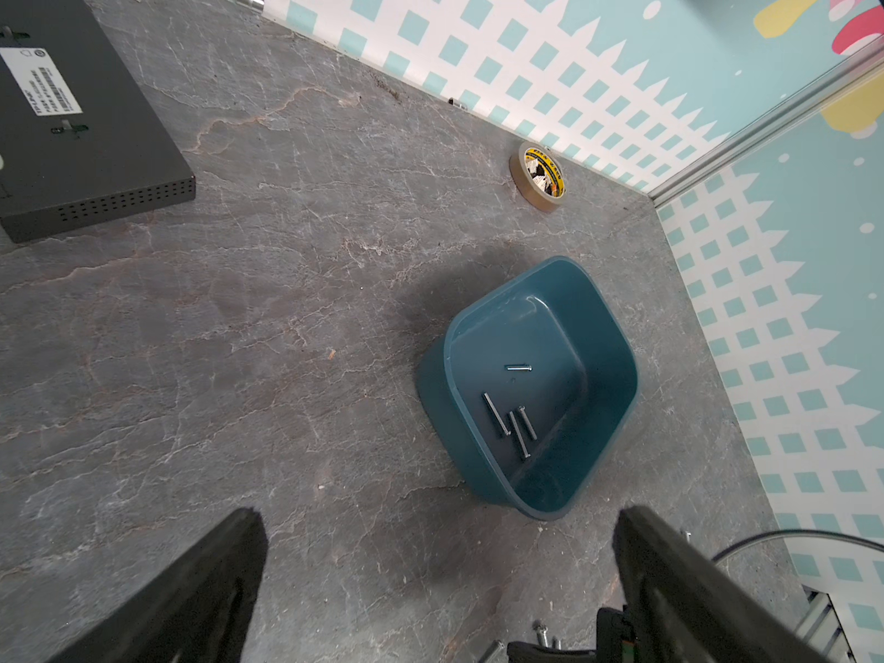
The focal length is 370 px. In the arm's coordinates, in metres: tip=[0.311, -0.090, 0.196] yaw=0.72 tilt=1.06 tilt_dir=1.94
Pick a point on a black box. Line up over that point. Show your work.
Black box: pixel (19, 77)
Spot straight below the gripper: (285, 531)
Gap right in the image ≈ -0.196 m
Gap up in the image ≈ 0.218 m
Image right, in the arm's axes = (cos(yaw), sin(yaw)) = (cos(0.72), sin(0.72)) = (0.752, 0.659)
Image up, in the arm's axes = (-sin(yaw), cos(yaw)) = (-0.659, 0.752)
Move = gap right · image right + gap up · image up = -0.196 · (0.752, 0.659) + 0.218 · (-0.659, 0.752) = (-0.291, 0.035) m
Goal = tip + move = (0.311, -0.090) + (-0.291, 0.035) = (0.020, -0.055) m
Distance to move = √((-0.291)² + 0.035²) = 0.293 m
Lined up already (within 0.02 m)? 0.293 ≥ 0.02, so no
